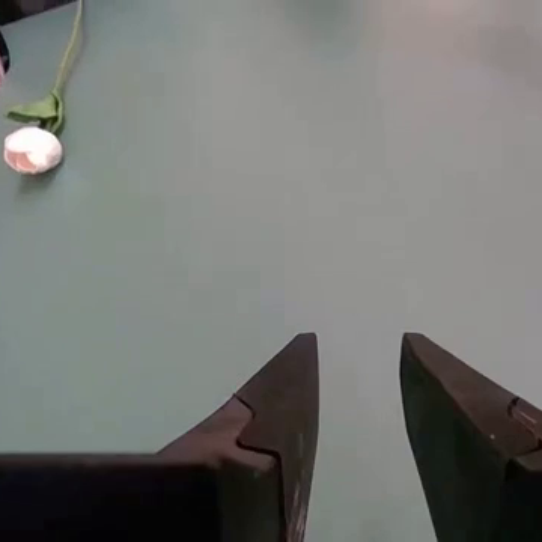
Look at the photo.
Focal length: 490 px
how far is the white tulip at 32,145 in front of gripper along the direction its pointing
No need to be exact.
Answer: 27 centimetres
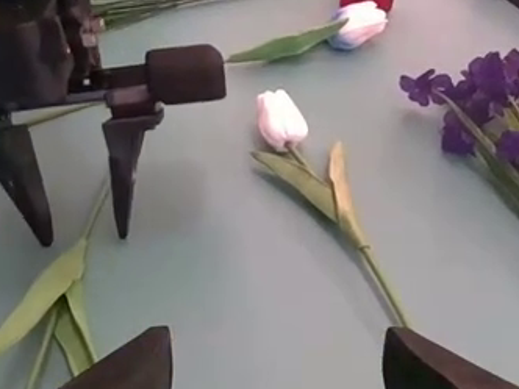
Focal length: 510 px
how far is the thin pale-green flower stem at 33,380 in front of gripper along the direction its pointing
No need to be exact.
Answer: 12 centimetres
